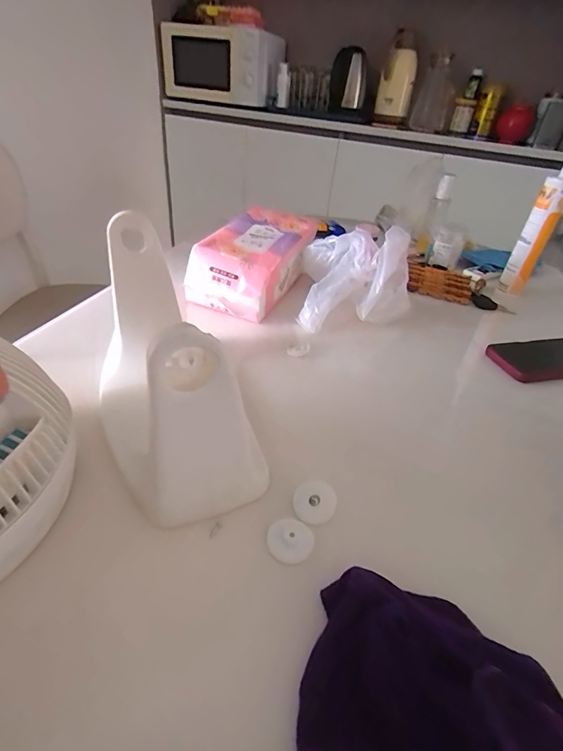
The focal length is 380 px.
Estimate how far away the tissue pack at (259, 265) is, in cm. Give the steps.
Opposite edges: (264, 208), (229, 315)
Real size ≈ 18.9 cm
Apparent size = √((264 − 229)² + (315 − 208)²) = 113 px
Depth = focal length × real size / apparent size = 380 × 18.9 / 113 = 63.6 cm
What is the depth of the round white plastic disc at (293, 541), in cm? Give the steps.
Opposite edges: (265, 541), (314, 541)
Real size ≈ 3.8 cm
Apparent size = 314 − 265 = 49 px
Depth = focal length × real size / apparent size = 380 × 3.8 / 49 = 29.5 cm
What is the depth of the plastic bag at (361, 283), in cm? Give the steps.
Opposite edges: (303, 271), (407, 271)
Real size ≈ 16.1 cm
Apparent size = 407 − 303 = 104 px
Depth = focal length × real size / apparent size = 380 × 16.1 / 104 = 58.8 cm
